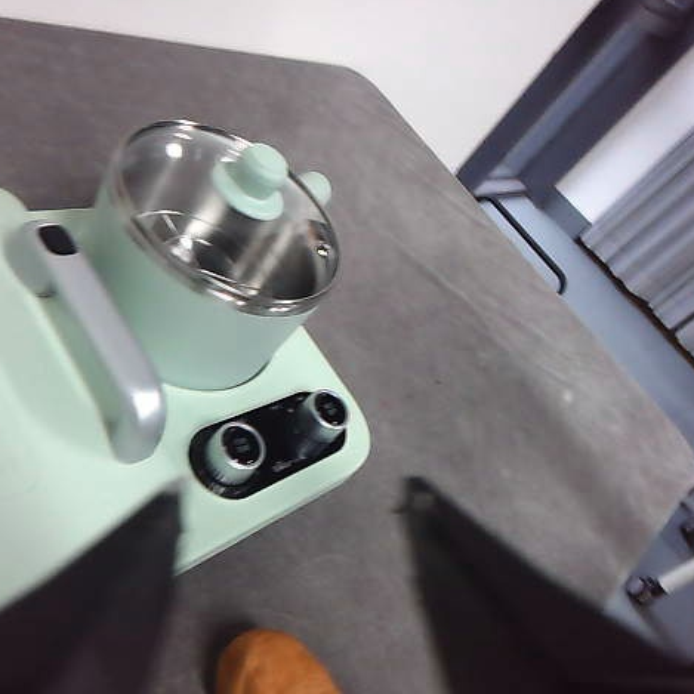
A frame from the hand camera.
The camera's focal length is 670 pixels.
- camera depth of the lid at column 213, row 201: 41.7 centimetres
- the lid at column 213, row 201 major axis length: 15.2 centimetres
